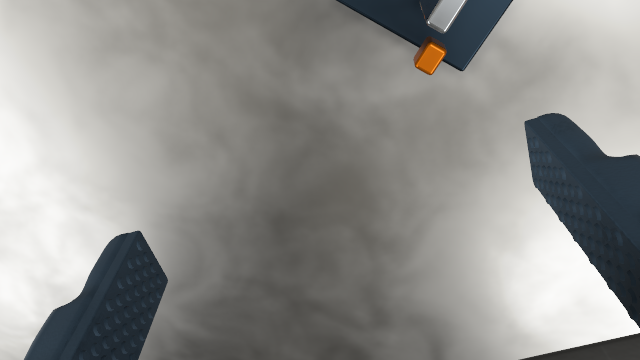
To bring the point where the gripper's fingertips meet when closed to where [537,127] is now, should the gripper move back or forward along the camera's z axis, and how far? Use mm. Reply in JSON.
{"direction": "back", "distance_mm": 18}

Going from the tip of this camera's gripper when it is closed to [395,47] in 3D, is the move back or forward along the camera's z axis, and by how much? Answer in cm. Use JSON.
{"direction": "forward", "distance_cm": 13.4}

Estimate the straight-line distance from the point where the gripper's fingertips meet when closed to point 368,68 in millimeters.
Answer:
158

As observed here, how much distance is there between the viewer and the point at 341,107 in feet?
1.009

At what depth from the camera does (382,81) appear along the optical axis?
0.298 metres

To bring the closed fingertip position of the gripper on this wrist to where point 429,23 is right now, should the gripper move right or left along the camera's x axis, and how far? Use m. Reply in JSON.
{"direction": "right", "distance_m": 0.041}

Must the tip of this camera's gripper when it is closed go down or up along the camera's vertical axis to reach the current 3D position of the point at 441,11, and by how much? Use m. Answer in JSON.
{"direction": "up", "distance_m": 0.075}

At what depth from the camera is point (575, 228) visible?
12.3 cm

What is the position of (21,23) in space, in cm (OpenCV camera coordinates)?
(-16.7, -8.8, 30.2)

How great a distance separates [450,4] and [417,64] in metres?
0.038

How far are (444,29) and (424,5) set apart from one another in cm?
2.4

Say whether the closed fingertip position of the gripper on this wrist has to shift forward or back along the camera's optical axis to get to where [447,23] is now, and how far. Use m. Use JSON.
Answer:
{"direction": "forward", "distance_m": 0.062}

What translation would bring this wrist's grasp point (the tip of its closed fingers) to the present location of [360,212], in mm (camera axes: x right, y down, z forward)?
(22, 13, 186)

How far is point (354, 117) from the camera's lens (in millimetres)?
310

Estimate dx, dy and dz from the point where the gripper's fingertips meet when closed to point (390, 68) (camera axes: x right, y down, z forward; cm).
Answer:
(3.5, -6.8, 14.0)

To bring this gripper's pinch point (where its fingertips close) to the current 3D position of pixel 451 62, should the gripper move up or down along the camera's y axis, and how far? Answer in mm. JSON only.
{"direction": "up", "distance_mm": 68}

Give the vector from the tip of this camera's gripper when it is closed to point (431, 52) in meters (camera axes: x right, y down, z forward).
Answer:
(0.047, -0.065, 0.088)

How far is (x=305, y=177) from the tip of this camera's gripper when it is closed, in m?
0.179

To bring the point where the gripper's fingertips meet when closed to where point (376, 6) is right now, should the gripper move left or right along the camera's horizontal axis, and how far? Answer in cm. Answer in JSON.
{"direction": "right", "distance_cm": 2.5}
